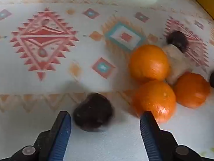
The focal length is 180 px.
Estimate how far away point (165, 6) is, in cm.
28.5
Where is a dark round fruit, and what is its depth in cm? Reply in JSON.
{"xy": [92, 116], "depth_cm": 11.4}
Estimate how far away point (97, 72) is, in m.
0.164
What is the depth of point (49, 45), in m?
0.174
